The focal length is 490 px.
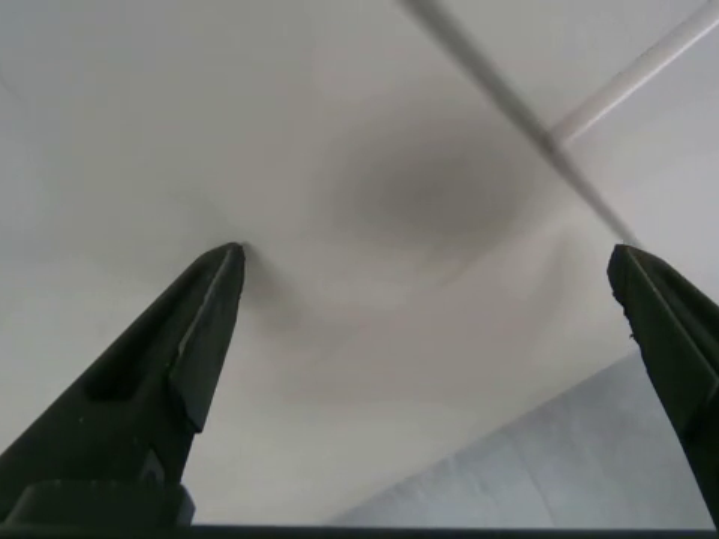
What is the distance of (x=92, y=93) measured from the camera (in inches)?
3.63

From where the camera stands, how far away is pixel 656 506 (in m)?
0.552

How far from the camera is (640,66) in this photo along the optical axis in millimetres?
137

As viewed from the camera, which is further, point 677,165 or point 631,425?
point 631,425

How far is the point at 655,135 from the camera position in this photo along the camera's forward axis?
0.166m

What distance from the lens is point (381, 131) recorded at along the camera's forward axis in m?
0.123

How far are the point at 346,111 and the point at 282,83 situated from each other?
0.017 meters

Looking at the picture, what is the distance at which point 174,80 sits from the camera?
0.314ft

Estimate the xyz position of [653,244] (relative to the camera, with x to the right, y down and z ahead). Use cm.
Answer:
(14.5, -1.2, 23.1)

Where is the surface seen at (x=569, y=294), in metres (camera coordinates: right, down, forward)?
(0.109, 0.013, 0.248)

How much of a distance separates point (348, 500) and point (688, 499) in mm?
397

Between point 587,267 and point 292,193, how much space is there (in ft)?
0.531

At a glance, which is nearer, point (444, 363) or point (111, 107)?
point (111, 107)

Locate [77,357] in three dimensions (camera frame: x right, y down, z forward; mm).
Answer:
(-82, 26, 148)

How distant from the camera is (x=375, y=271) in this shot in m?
0.171

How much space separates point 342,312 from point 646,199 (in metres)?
0.135

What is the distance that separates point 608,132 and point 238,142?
119 mm

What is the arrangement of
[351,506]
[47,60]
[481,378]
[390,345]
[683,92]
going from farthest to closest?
[351,506], [481,378], [390,345], [683,92], [47,60]

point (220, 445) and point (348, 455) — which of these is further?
point (348, 455)

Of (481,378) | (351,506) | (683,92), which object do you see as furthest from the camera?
(351,506)

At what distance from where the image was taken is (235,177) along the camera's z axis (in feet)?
0.388

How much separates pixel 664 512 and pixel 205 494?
0.535 m

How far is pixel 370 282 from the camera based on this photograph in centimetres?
17.5
